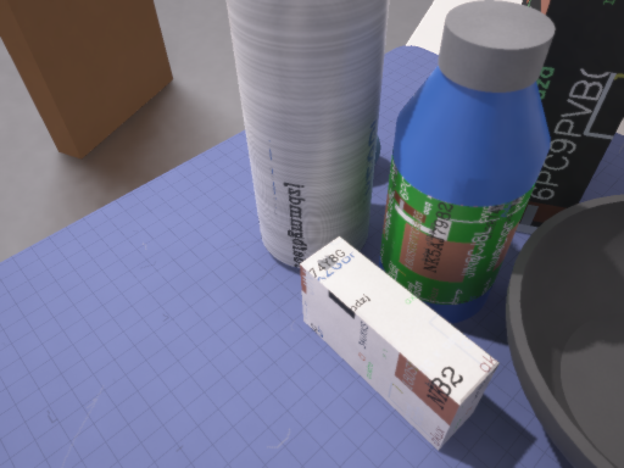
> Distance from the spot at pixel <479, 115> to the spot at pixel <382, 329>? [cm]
7.4
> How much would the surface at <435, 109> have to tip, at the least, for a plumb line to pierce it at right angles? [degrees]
62
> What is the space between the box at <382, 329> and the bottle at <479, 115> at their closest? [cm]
1.4
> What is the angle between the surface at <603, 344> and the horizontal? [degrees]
0
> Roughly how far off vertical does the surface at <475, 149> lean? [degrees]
27
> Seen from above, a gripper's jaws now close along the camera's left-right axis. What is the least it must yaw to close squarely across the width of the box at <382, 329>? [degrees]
40
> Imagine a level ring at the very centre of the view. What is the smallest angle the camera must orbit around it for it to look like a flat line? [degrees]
48
